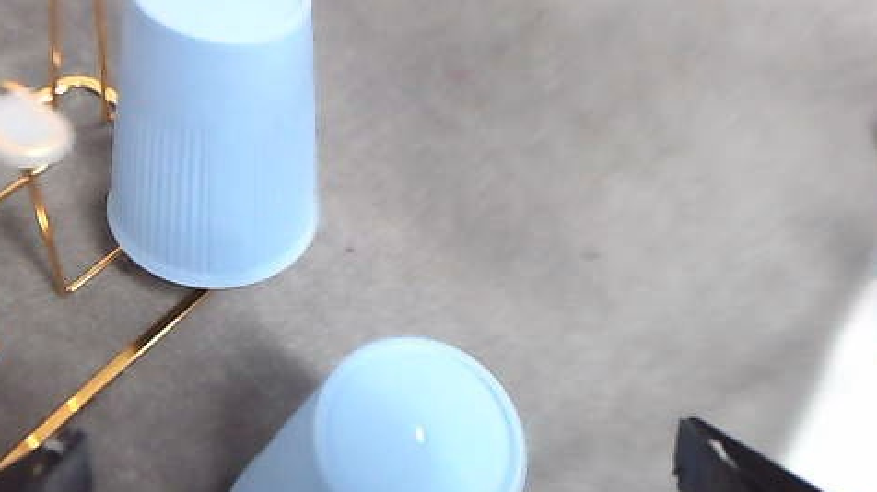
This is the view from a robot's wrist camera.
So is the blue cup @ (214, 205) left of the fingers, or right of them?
My answer: left.
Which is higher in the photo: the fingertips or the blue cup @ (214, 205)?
In the photo, the blue cup @ (214, 205) appears higher than the fingertips.
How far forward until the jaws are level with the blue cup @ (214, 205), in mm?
175 mm more.
